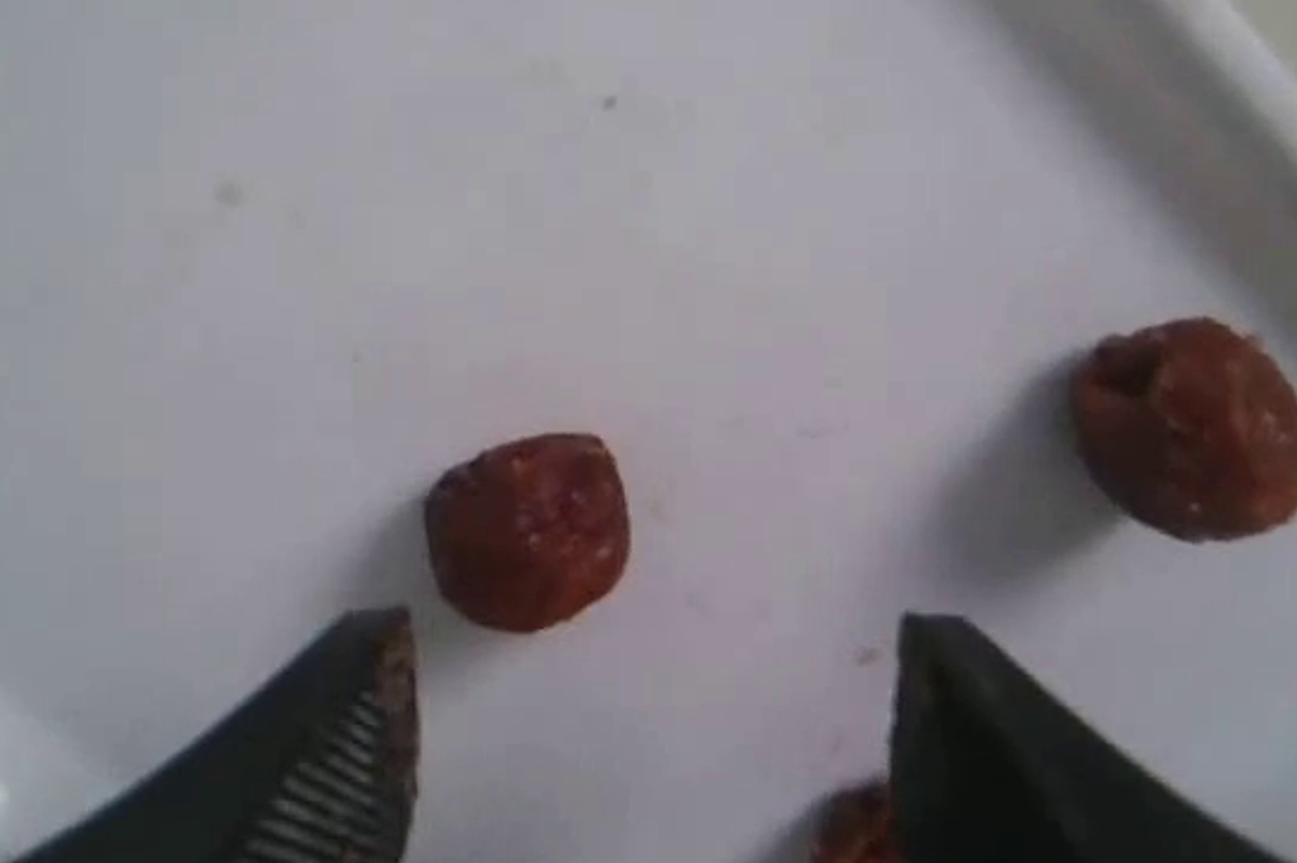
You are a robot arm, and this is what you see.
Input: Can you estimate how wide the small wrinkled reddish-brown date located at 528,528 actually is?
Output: 2.6 centimetres
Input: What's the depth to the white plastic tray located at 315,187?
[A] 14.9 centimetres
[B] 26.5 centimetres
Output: [A] 14.9 centimetres
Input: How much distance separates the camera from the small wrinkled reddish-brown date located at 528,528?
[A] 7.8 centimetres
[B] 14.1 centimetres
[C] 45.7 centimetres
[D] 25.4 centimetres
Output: [B] 14.1 centimetres
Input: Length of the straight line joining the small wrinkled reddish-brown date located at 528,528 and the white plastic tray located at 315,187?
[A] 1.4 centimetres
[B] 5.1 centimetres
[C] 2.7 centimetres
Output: [B] 5.1 centimetres
